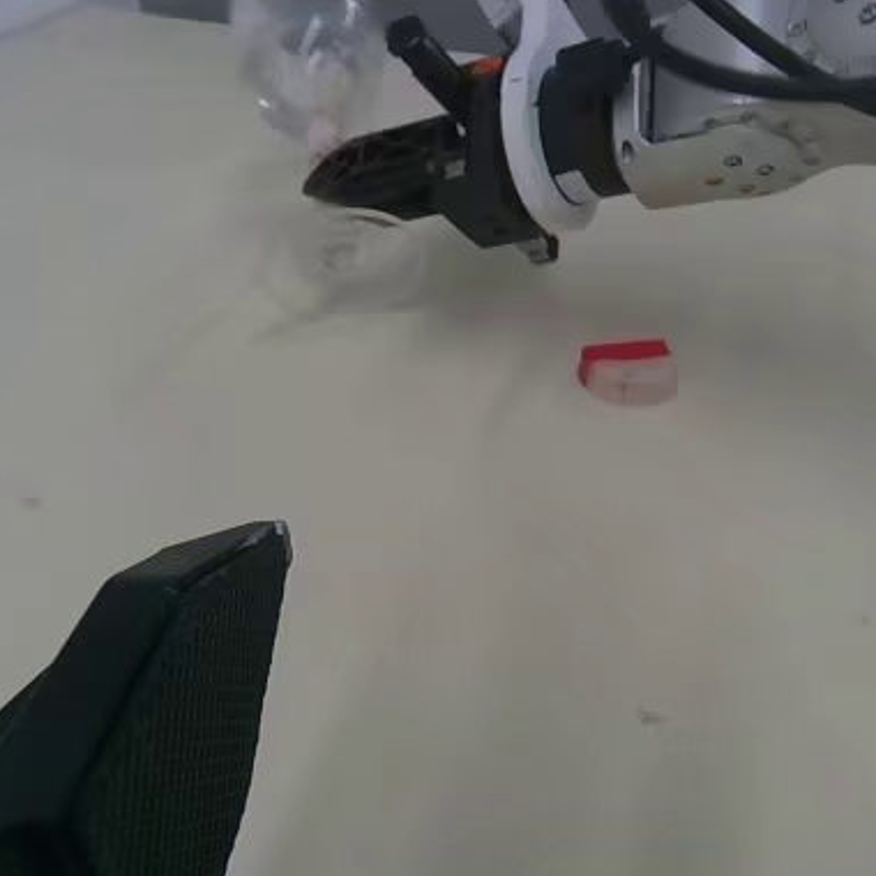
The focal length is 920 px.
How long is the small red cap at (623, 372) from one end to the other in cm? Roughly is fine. 4 cm
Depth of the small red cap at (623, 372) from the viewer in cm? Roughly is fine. 34 cm
